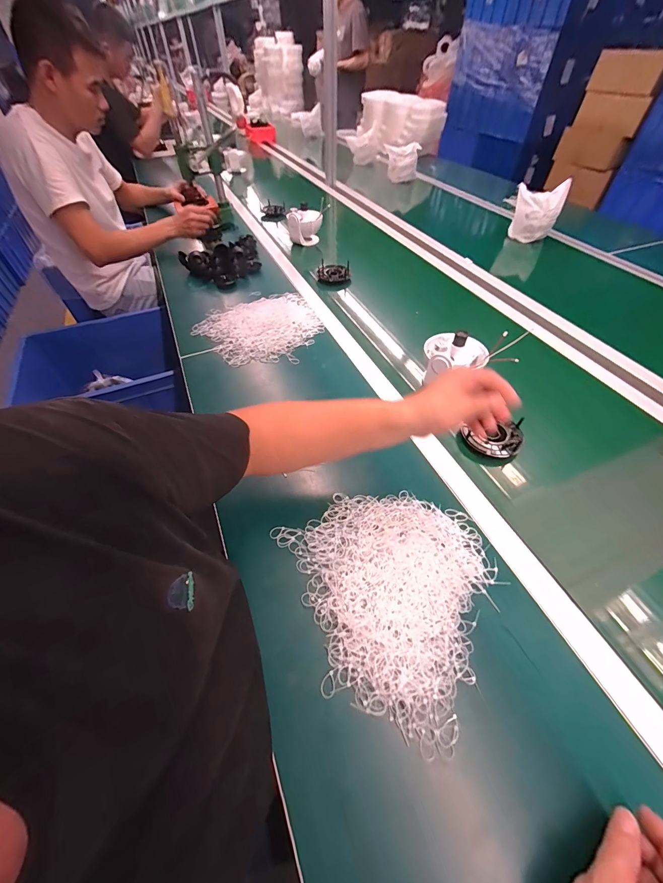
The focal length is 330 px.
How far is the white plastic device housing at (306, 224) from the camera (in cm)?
111.8
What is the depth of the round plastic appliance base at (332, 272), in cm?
97.1
